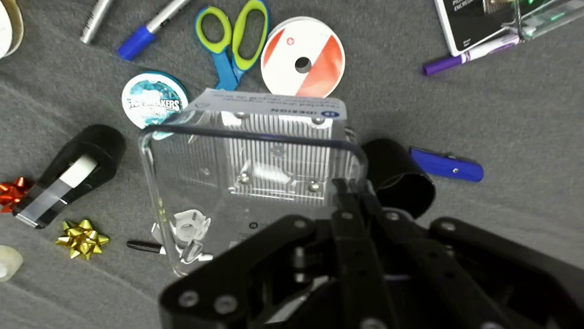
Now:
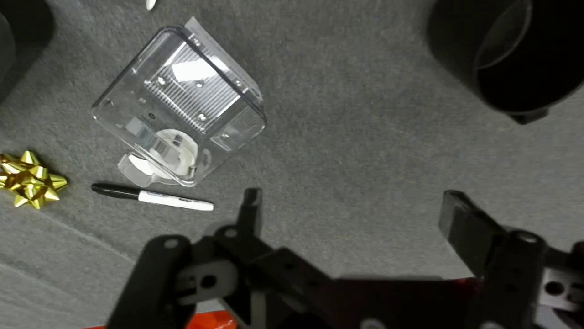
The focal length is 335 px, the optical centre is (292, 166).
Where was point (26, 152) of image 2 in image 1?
[84, 221]
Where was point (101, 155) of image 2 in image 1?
[136, 223]
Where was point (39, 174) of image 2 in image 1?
[91, 236]
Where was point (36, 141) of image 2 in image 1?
[91, 213]
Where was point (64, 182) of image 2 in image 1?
[107, 240]
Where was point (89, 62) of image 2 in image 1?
[142, 169]
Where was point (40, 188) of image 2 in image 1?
[91, 245]
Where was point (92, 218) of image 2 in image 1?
[120, 263]
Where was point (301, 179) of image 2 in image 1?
hidden
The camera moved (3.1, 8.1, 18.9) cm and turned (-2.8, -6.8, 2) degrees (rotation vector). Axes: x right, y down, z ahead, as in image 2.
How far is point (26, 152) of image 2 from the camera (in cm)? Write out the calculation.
Match in image 1: (84, 221)
Lens distortion: small
Without the rotation = (84, 221) rotated by (2.8, 6.8, -2) degrees = (138, 207)
Shift in x = 138 - 26 = 112 px
Pixels from centre = 138 - 292 = -154 px
Depth = (focal length * move right - pixels from centre * move ahead) / shift = (335 * 3.1 - (-154) * 18.9) / 112 = (1038.5 - (-2910.6)) / 112 = 3949.1 / 112 = 35.3 cm
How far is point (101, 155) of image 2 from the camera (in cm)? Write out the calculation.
Match in image 1: (136, 223)
Lens distortion: small
Without the rotation = (136, 223) rotated by (2.8, 6.8, -2) degrees = (185, 209)
Shift in x = 185 - 101 = 84 px
Pixels from centre = 185 - 292 = -107 px
Depth = (focal length * move right - pixels from centre * move ahead) / shift = (335 * 3.1 - (-107) * 18.9) / 84 = (1038.5 - (-2022.3)) / 84 = 3060.8 / 84 = 36.4 cm
